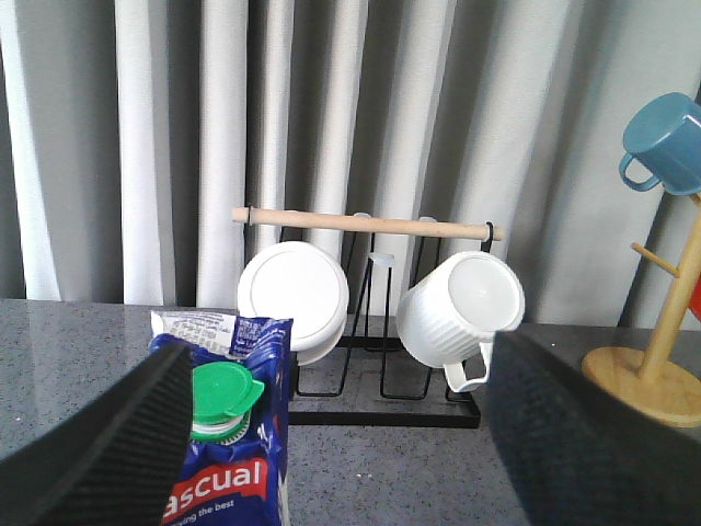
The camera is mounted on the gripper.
In this picture, how far from the camera is the point at (x=679, y=103) in centimeters? Return JSON. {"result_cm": 47.9}
Checking: how far is the point at (x=503, y=221) from my camera right now in centimeters? Return JSON. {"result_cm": 64.6}
Let me know the depth of the point at (x=153, y=57). Measure in centimeters. Return JSON. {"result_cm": 53.0}
In terms of depth, which comes first from the camera: the point at (x=354, y=342) or the point at (x=172, y=391)? Return JSON. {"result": "point at (x=172, y=391)"}
Does the point at (x=32, y=289) lie beyond 80 centimeters of the camera? Return JSON. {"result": false}
